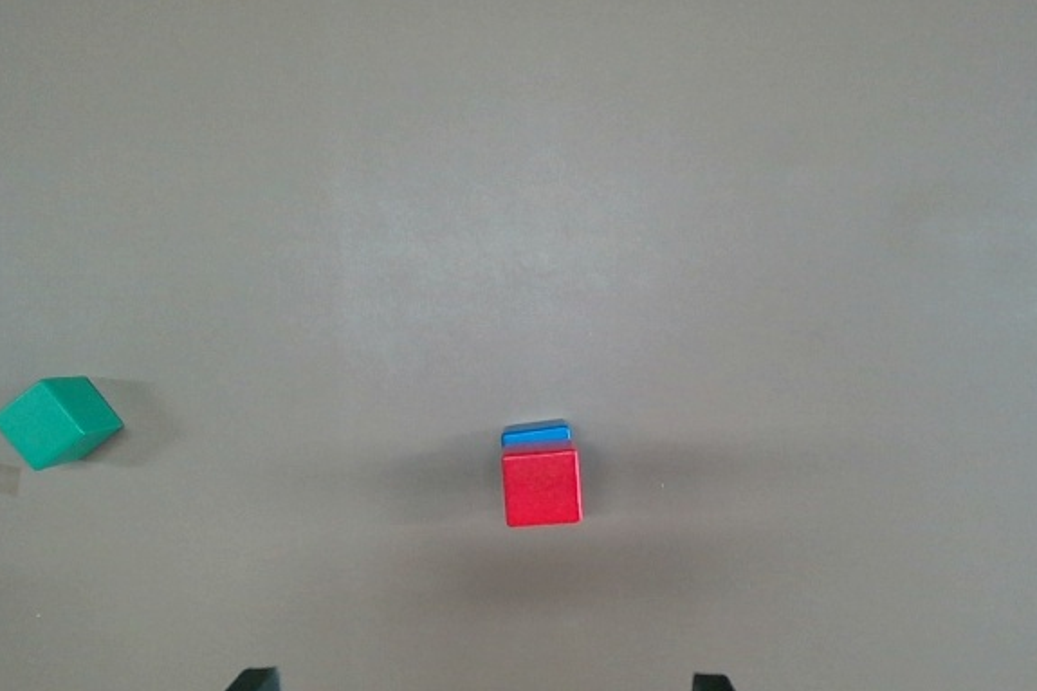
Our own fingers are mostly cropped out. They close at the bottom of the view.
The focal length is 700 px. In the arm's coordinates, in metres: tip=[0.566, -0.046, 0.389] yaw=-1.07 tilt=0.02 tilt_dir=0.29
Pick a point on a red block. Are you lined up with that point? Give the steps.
Red block: pixel (540, 475)
Spot straight below the gripper: (516, 480)
Error right in the picture ≈ 0.015 m
Error up in the picture ≈ 0.003 m
Picture right, in the arm's axes = (cos(yaw), sin(yaw)) = (cos(-1.07), sin(-1.07)) = (0.480, -0.877)
Picture up, in the arm's axes = (-sin(yaw), cos(yaw)) = (0.877, 0.480)
Move = error right * picture right + error up * picture up = 0.015 * (0.480, -0.877) + 0.003 * (0.877, 0.480) = (0.010, -0.012) m
New position = tip + move = (0.566, -0.046) + (0.010, -0.012) = (0.576, -0.058) m
Length of the move = sqrt(0.010^2 + (-0.012)^2) = 0.016 m
Lined up (within 0.02 m)? 0.016 < 0.02, so yes
